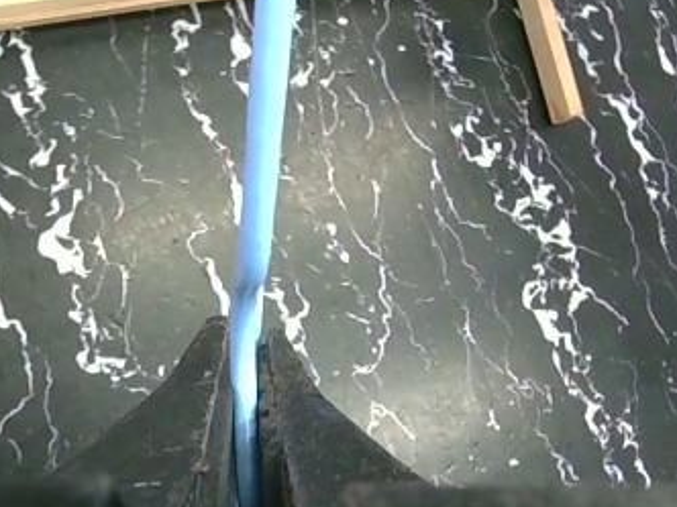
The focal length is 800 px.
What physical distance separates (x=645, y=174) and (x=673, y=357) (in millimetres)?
145

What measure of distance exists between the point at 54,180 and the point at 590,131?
0.408 metres

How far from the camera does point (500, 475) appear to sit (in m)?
0.602

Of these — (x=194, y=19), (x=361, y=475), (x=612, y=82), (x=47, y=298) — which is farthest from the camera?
(x=612, y=82)

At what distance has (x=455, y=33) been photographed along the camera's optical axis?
24.21 inches

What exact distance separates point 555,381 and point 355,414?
0.521 feet

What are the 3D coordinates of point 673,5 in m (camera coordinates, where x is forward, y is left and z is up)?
(0.676, -0.273, 0.204)

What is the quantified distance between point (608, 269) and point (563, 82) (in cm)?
14.8

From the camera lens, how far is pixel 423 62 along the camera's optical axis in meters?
0.605

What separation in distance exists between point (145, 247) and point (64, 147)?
8.7 centimetres

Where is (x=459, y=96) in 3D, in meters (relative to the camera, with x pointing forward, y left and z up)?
(0.612, -0.090, 0.118)

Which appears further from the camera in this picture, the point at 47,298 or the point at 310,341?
the point at 310,341

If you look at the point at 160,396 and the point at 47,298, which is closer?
the point at 160,396

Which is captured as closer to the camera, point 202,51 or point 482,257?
point 202,51

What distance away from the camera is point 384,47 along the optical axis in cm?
59.6

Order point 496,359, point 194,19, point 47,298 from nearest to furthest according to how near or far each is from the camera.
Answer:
1. point 47,298
2. point 194,19
3. point 496,359

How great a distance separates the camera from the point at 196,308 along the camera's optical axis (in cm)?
54.2

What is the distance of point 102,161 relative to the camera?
52.8cm

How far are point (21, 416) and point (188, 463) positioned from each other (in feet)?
1.539

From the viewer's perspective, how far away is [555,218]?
0.630 m

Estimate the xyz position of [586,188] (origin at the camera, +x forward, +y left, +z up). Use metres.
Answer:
(0.640, -0.190, 0.051)

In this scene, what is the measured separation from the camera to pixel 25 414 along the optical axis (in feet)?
1.651

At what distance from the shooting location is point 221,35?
0.560m
